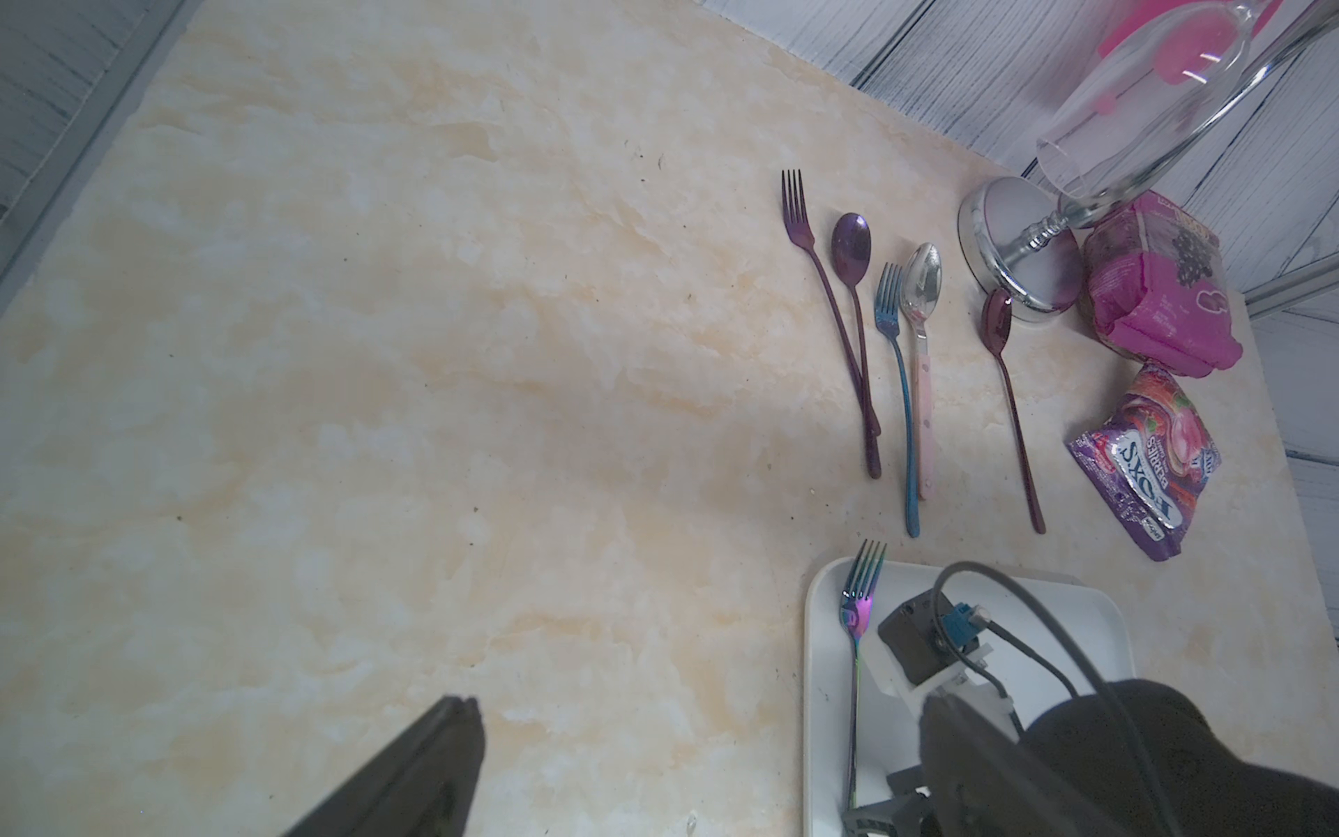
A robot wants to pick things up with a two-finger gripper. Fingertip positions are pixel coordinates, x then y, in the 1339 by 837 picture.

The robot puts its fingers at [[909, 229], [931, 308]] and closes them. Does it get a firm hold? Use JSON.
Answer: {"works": false, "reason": "finger_hits_object"}

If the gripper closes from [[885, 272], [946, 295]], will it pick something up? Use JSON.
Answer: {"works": true}

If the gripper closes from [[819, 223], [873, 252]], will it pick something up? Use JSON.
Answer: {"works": true}

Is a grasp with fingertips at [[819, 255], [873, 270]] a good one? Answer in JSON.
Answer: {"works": true}

